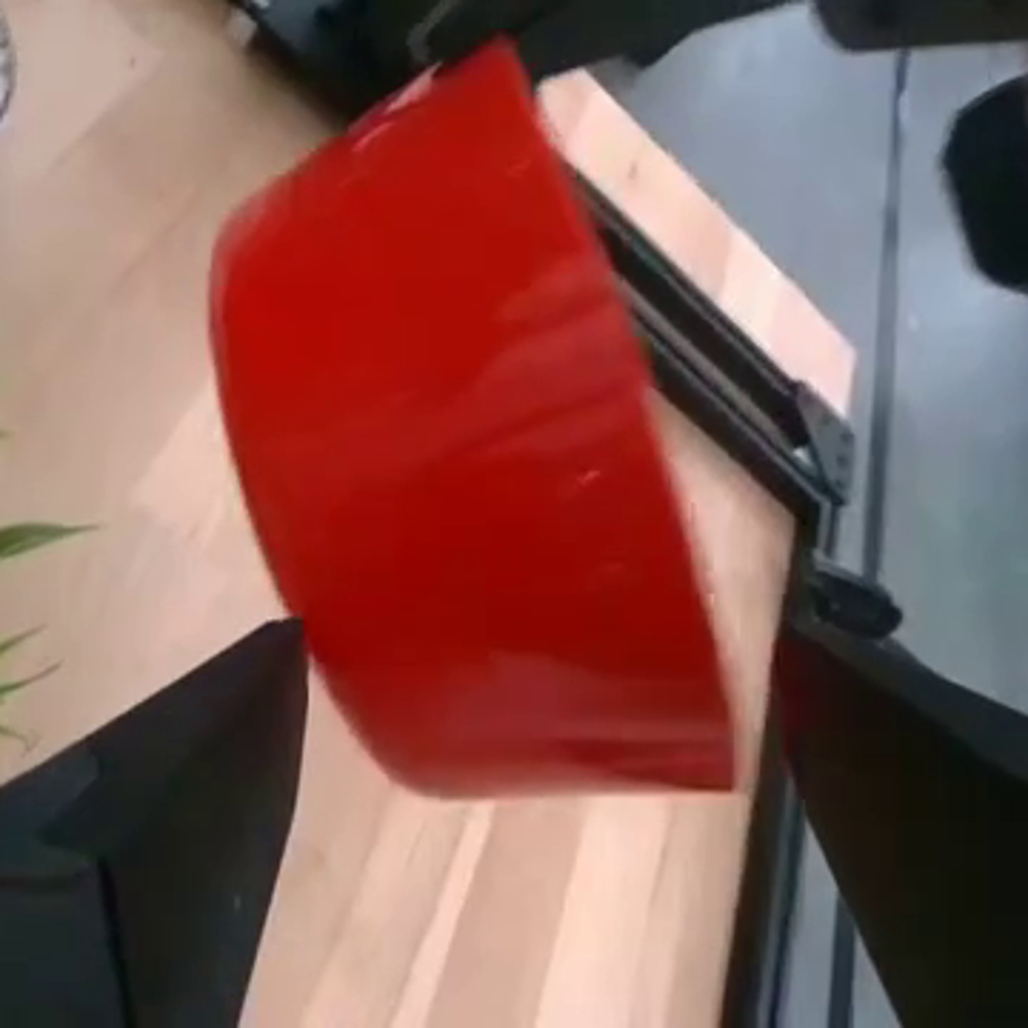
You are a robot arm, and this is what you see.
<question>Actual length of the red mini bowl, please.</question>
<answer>It measures roughly 84 mm.</answer>
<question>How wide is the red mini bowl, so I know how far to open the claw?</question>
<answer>Something like 45 mm.</answer>
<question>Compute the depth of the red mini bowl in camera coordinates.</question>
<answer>97 mm from the camera.</answer>
